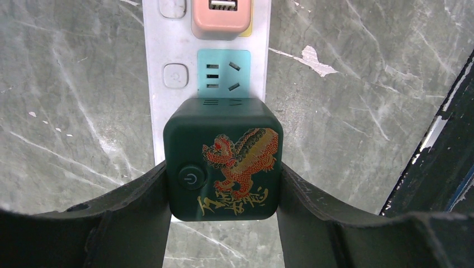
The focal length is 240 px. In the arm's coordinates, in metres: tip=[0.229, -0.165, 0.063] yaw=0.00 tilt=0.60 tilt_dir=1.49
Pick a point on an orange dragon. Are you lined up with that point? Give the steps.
Orange dragon: at (242, 158)
Where the gripper would land if lowered vertically: (226, 163)
Error right in the picture ~ 0.007 m
Error up in the picture ~ 0.016 m
Picture right, in the arm's axes = (cos(yaw), sin(yaw)) = (cos(0.00), sin(0.00)) = (1.000, 0.000)
Picture up, in the arm's axes = (-sin(yaw), cos(yaw)) = (0.000, 1.000)
Move = error right * picture right + error up * picture up = 0.007 * (1.000, 0.000) + 0.016 * (0.000, 1.000) = (0.007, 0.016) m
New position = tip + move = (0.229, -0.165) + (0.007, 0.016) = (0.236, -0.149) m
Distance to move = sqrt(0.007**2 + 0.016**2) = 0.017 m
Lined up (within 0.02 m)? 0.017 < 0.02, so yes
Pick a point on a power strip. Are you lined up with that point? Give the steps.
Power strip: at (186, 76)
Where the gripper would land if lowered vertically: (226, 163)
Error right in the picture ~ -0.025 m
Error up in the picture ~ 0.051 m
Picture right, in the arm's axes = (cos(yaw), sin(yaw)) = (cos(0.00), sin(0.00)) = (1.000, 0.000)
Picture up, in the arm's axes = (-sin(yaw), cos(yaw)) = (0.000, 1.000)
Move = error right * picture right + error up * picture up = -0.025 * (1.000, 0.000) + 0.051 * (0.000, 1.000) = (-0.025, 0.051) m
New position = tip + move = (0.229, -0.165) + (-0.025, 0.051) = (0.204, -0.114) m
Distance to move = sqrt((-0.025)**2 + 0.051**2) = 0.057 m
Lined up (within 0.02 m)? 0.057 >= 0.02, so no
